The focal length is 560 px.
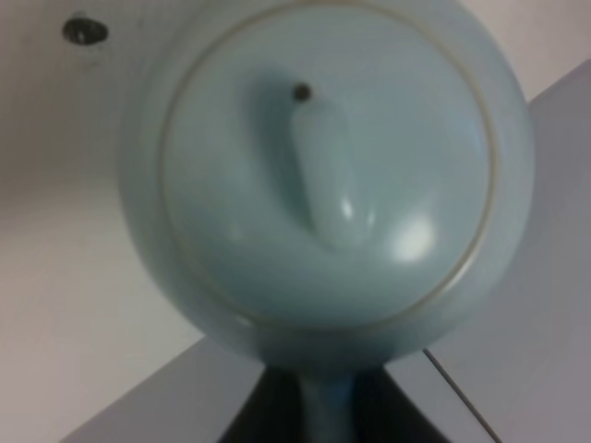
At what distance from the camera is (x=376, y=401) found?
0.312 feet

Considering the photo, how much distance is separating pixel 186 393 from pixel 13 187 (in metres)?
0.174

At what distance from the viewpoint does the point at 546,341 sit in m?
0.371

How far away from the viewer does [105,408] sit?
305mm

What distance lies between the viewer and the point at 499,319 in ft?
1.234

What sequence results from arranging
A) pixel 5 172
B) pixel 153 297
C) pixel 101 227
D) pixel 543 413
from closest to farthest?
pixel 5 172, pixel 101 227, pixel 153 297, pixel 543 413

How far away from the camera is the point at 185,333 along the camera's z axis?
0.301m

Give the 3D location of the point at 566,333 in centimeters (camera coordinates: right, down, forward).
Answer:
(17.6, 7.3, 37.2)

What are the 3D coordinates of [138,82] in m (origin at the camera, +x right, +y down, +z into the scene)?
(-0.046, -0.041, 0.165)

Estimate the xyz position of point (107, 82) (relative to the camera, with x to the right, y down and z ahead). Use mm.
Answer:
(-56, -41, 168)

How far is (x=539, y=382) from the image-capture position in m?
0.361

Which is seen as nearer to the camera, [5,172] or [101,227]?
[5,172]

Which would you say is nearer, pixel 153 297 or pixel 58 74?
pixel 58 74

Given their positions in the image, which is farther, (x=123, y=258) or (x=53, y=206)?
(x=123, y=258)

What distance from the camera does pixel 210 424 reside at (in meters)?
0.311

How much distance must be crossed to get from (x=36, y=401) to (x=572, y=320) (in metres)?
0.324

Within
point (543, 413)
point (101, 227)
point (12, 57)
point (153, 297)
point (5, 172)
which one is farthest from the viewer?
point (543, 413)

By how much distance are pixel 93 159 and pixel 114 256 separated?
53 mm

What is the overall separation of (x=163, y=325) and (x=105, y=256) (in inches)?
2.87

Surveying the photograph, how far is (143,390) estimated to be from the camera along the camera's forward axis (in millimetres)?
310

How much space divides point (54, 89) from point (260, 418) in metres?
0.116

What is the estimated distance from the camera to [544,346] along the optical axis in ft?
1.212
